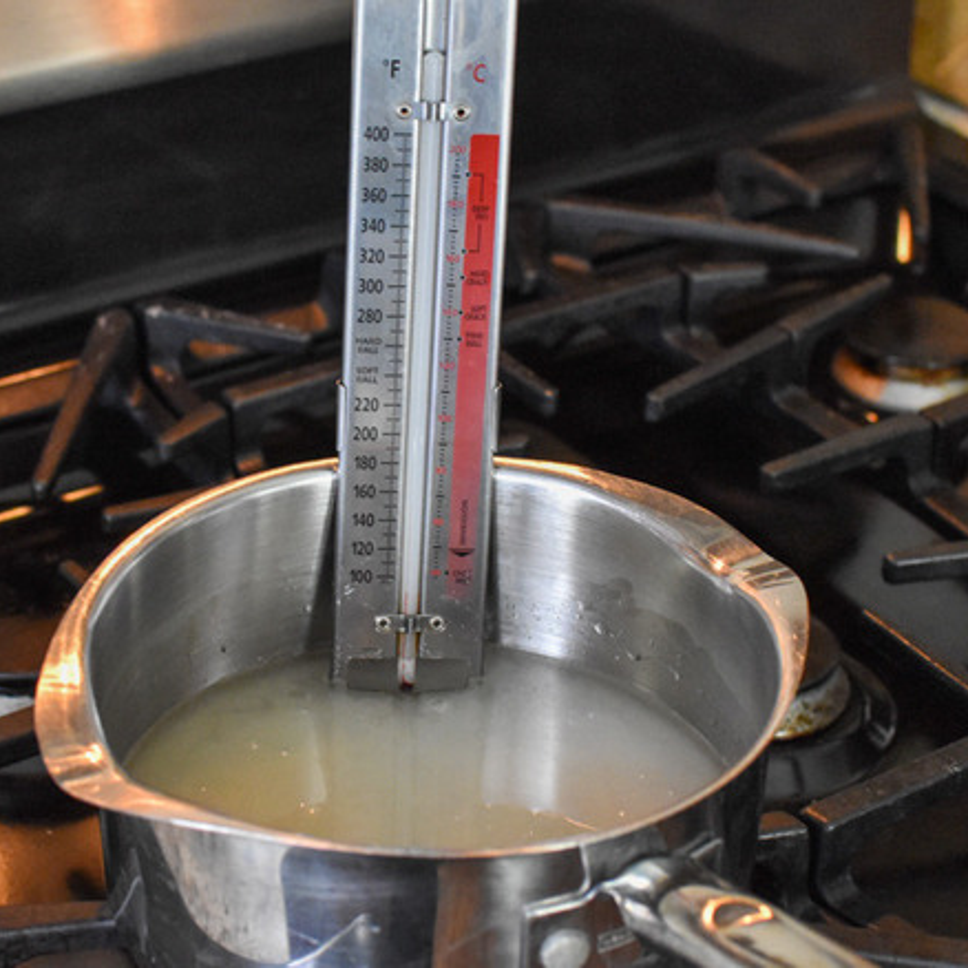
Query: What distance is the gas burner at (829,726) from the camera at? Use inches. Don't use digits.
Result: Thirty-four inches
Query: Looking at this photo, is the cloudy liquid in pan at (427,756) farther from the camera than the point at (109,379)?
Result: No
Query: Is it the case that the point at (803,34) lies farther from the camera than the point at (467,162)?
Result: Yes
